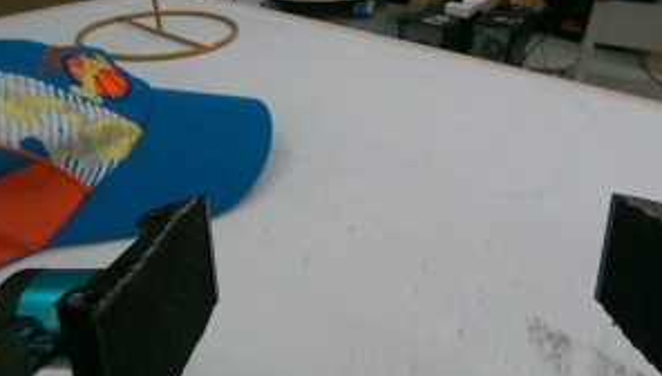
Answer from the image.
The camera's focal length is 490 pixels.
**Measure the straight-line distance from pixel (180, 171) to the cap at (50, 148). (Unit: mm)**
Approx. 60 millimeters.

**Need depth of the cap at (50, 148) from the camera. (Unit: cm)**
Approx. 23.5 centimeters.

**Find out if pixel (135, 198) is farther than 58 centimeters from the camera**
No.

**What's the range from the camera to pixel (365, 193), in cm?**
Approx. 28.1 centimeters.

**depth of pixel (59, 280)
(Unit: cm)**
Approx. 7.5 centimeters.

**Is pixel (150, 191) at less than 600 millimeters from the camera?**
Yes.

